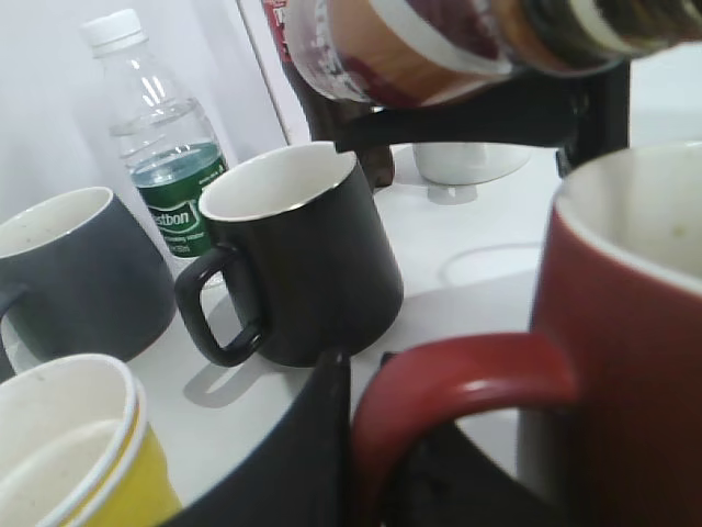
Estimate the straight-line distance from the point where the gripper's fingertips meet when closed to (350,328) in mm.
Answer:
118

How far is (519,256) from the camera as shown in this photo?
0.276 m

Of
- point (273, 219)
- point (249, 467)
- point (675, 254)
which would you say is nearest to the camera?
point (249, 467)

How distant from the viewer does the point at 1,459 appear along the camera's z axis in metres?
0.161

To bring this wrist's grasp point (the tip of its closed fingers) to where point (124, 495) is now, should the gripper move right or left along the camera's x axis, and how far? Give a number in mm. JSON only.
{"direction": "left", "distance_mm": 58}

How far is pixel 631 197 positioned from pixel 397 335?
16.4 cm

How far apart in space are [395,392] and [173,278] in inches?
10.45

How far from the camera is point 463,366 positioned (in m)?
0.077

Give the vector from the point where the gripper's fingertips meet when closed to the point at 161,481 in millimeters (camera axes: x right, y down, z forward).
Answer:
(-55, 34, 30)

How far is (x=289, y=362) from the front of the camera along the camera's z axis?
0.248 metres

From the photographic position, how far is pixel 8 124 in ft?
1.004

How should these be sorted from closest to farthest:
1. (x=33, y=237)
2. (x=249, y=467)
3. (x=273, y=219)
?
(x=249, y=467) → (x=273, y=219) → (x=33, y=237)

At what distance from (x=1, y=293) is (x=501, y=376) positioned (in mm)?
243

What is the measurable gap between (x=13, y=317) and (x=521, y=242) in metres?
0.252

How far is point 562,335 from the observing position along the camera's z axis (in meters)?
0.078

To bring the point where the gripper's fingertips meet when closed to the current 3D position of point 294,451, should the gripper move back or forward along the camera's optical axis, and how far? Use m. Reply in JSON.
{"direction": "back", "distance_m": 0.043}

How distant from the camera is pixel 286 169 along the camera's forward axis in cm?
25.8

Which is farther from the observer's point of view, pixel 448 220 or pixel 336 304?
pixel 448 220

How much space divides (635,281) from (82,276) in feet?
0.816

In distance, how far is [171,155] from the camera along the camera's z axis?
0.278 metres

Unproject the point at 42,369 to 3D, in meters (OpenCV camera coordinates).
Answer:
(-0.092, 0.037, 0.163)

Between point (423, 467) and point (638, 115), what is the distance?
37.6 cm

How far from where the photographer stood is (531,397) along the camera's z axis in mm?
74

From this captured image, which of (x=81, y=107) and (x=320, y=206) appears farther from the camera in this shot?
(x=81, y=107)

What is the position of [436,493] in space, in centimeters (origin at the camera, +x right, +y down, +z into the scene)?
(1.1, 3.1, 6.7)

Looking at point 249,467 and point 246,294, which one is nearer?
point 249,467

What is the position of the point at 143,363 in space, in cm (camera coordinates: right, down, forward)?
(-10.9, 6.2, 28.5)
